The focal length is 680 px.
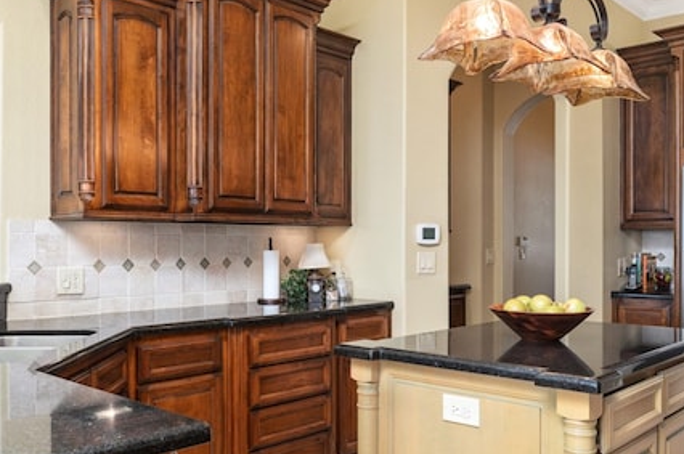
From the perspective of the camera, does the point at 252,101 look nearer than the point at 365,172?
Yes

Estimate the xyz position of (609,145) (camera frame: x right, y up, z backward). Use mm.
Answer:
(1881, 574, -4859)

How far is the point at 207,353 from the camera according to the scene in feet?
9.75

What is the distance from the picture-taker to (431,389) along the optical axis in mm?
2148

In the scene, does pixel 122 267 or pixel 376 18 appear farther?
pixel 376 18

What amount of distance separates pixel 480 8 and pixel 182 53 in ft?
5.50

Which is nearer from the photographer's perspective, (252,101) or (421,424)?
(421,424)

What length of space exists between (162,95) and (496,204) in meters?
3.50

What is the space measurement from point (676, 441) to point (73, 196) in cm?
253

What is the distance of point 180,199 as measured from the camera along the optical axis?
10.4 feet

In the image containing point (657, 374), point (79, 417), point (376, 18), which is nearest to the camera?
point (79, 417)

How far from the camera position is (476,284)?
572 cm

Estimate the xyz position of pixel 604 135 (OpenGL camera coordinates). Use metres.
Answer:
(1.82, 0.63, -4.79)

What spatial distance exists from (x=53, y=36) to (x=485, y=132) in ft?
12.2

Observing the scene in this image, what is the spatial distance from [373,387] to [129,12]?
76.9 inches

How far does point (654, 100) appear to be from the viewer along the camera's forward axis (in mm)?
4861

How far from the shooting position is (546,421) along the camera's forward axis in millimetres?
1896

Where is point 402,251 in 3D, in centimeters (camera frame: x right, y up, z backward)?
(34, -14, -384)

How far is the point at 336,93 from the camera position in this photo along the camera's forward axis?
4007 millimetres

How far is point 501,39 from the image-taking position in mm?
1955

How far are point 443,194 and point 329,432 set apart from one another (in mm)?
1521

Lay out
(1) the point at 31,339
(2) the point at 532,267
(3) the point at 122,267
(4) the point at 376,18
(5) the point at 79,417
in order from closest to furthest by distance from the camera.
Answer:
(5) the point at 79,417 → (1) the point at 31,339 → (3) the point at 122,267 → (4) the point at 376,18 → (2) the point at 532,267

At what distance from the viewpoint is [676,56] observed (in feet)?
14.9
